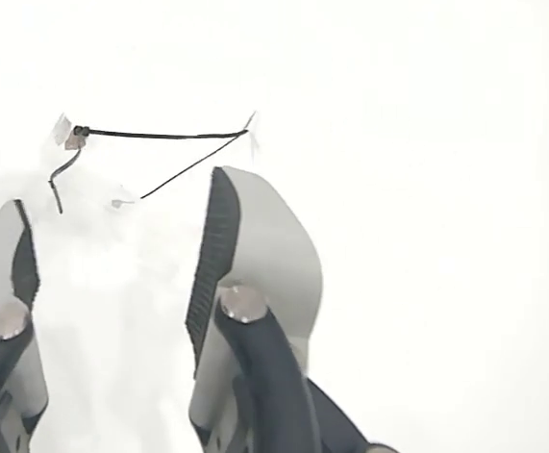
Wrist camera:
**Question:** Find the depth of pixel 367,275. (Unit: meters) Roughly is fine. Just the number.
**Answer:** 0.30

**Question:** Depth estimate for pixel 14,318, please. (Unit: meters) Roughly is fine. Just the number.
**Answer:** 0.09

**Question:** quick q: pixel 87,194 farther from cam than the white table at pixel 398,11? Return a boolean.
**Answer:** false

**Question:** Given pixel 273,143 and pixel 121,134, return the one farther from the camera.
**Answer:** pixel 273,143

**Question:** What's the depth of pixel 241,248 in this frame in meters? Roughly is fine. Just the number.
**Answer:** 0.09

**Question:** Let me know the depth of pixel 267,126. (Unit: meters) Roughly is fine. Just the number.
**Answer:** 0.28

